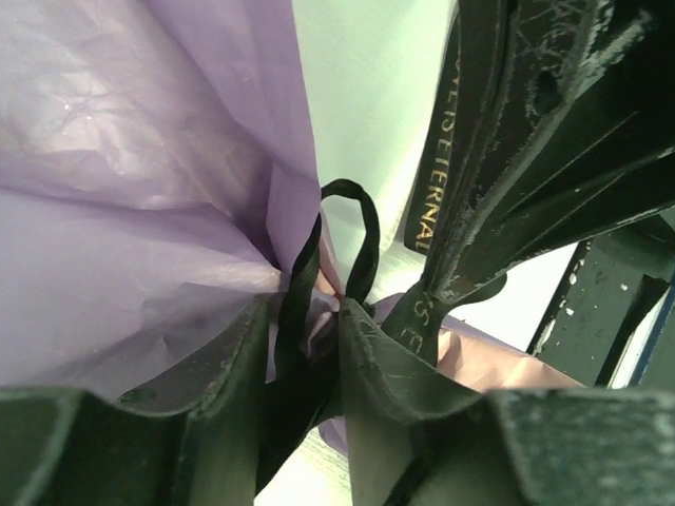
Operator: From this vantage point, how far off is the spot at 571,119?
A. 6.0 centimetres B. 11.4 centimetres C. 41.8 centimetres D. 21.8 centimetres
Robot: B. 11.4 centimetres
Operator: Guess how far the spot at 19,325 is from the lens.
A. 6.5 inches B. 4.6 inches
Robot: B. 4.6 inches
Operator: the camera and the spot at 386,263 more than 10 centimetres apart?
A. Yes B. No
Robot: A. Yes
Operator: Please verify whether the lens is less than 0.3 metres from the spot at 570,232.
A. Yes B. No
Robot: A. Yes
